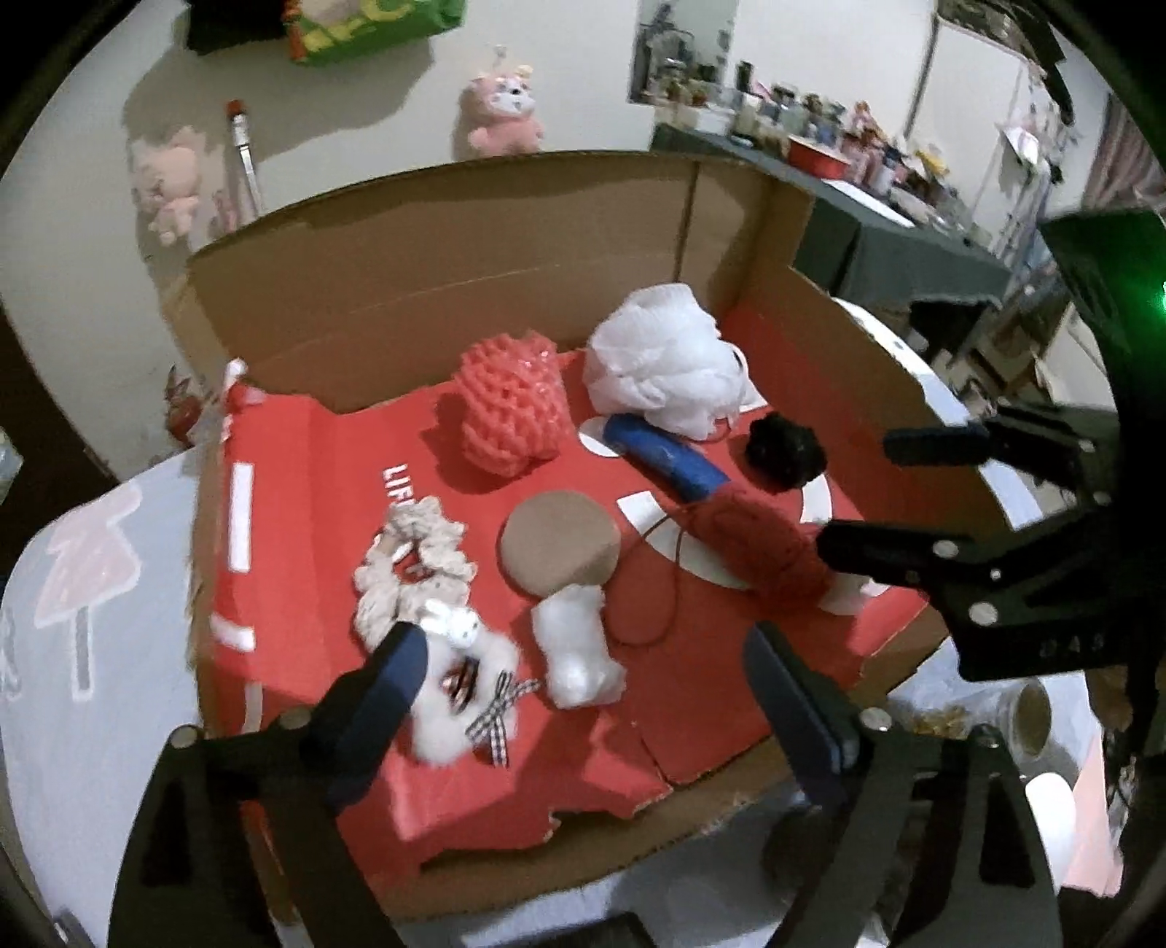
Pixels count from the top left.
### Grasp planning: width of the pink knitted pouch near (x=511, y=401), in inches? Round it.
I'd estimate 2 inches.

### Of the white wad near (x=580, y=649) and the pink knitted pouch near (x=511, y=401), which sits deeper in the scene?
the pink knitted pouch

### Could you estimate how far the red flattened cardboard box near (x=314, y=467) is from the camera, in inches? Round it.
Somewhere near 8 inches.

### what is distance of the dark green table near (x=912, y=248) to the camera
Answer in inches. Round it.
About 24 inches from the camera.

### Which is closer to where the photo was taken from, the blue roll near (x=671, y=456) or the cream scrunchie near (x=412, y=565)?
Should be the cream scrunchie.

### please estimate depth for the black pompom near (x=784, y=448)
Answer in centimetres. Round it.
22 centimetres, roughly.

